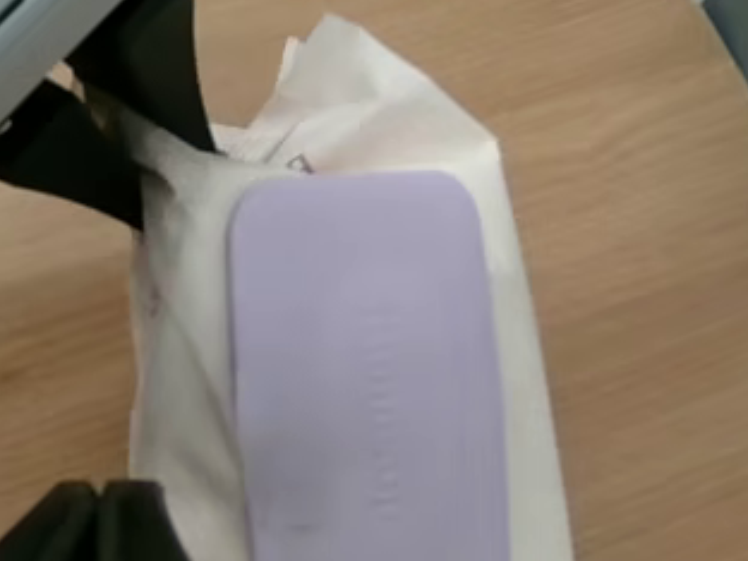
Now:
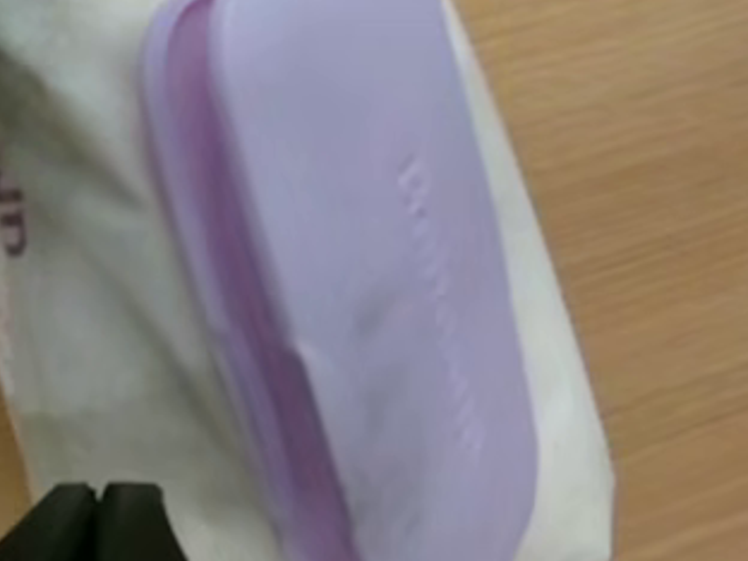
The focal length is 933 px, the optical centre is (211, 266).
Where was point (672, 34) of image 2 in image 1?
[637, 206]
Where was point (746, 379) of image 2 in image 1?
out of view
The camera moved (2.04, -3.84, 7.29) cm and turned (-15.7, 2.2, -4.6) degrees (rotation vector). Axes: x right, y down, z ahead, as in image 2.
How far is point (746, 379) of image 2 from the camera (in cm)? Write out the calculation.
In image 1: out of view, so can't triangulate
Estimated depth ≈ 27.0 cm
